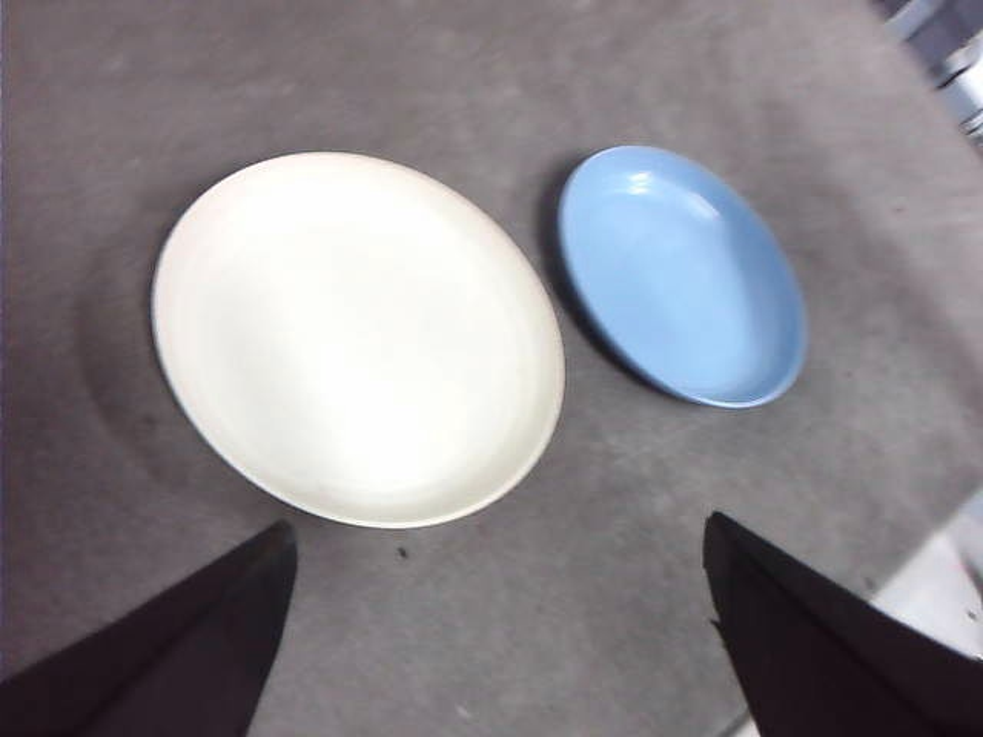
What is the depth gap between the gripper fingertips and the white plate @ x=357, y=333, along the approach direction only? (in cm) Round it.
Approximately 24 centimetres
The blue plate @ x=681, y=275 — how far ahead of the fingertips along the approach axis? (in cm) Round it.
Approximately 39 centimetres
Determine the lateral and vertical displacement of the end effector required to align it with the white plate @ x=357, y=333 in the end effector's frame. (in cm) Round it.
8 centimetres left, then 4 centimetres down
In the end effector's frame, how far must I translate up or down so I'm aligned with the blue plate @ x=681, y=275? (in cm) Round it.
4 centimetres down
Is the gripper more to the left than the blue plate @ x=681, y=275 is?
Yes
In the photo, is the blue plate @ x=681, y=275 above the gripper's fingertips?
Yes
